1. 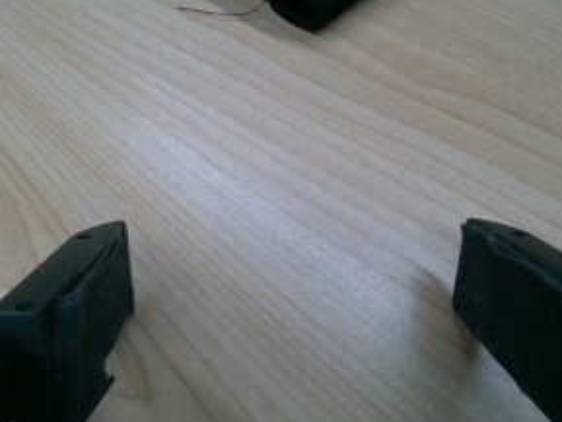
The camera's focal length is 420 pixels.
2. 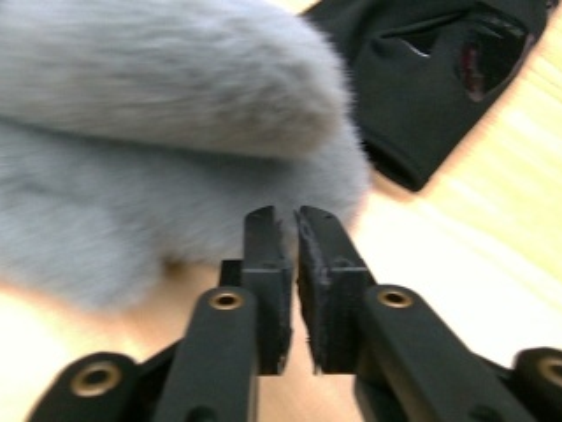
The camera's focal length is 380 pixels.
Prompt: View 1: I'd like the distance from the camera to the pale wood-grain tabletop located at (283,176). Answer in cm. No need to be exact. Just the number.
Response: 12

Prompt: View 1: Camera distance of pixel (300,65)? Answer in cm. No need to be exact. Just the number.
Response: 14

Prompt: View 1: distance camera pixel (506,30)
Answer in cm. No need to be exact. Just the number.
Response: 16

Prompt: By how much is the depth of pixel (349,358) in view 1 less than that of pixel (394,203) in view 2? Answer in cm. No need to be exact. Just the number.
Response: 5

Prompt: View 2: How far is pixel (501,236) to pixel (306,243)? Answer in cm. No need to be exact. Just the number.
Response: 10

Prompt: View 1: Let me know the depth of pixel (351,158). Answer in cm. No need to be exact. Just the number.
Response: 13

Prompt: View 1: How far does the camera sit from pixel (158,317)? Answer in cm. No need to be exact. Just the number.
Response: 10

